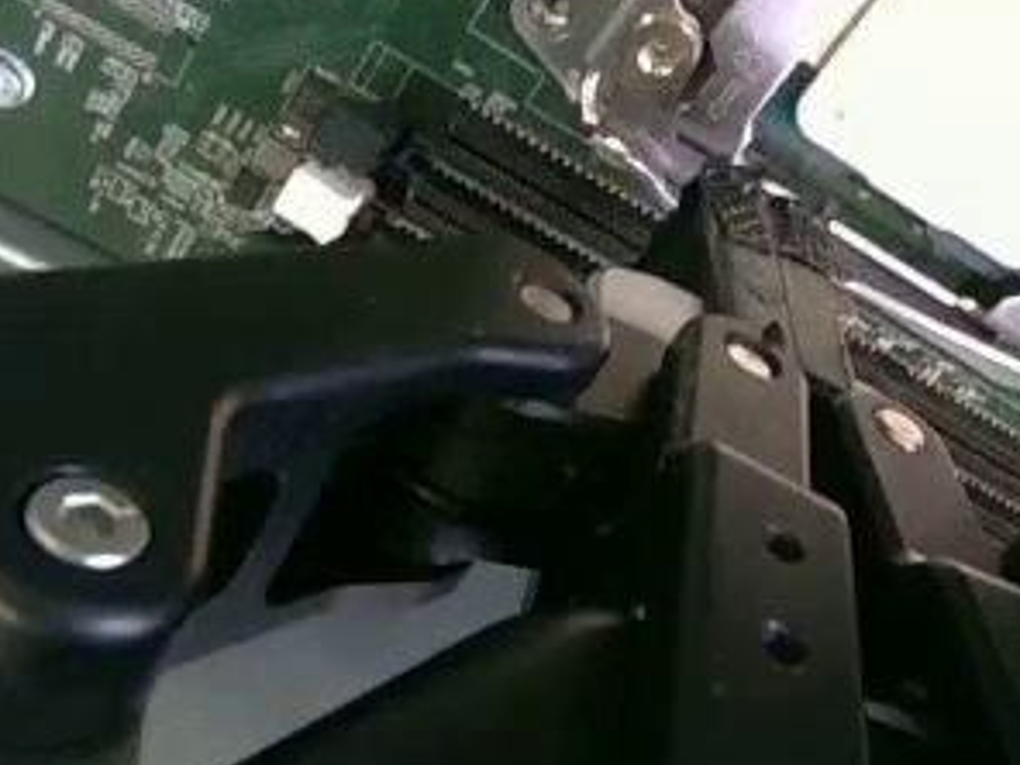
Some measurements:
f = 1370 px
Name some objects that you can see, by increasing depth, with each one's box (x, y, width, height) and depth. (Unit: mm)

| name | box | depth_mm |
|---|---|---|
| silver screw | [24, 476, 128, 96] | 70 |
| silver screw | [520, 283, 59, 44] | 111 |

